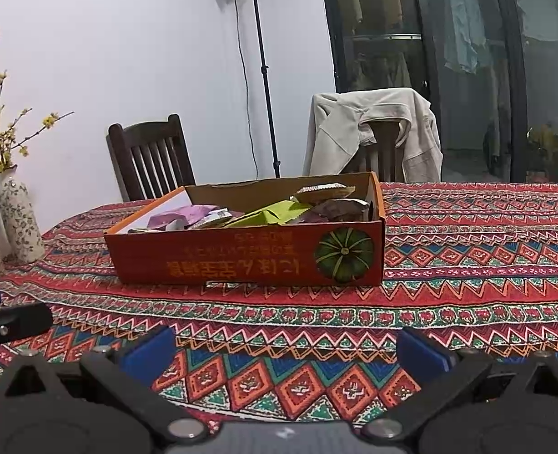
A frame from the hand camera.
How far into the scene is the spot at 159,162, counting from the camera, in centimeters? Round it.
roughly 116 centimeters
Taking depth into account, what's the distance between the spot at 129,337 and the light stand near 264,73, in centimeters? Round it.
roughly 175 centimeters
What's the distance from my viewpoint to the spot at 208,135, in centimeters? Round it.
roughly 153 centimeters
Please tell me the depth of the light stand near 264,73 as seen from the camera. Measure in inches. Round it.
roughly 69 inches
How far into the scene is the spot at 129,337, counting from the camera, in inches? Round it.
roughly 11 inches
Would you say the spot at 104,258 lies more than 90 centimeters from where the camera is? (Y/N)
N
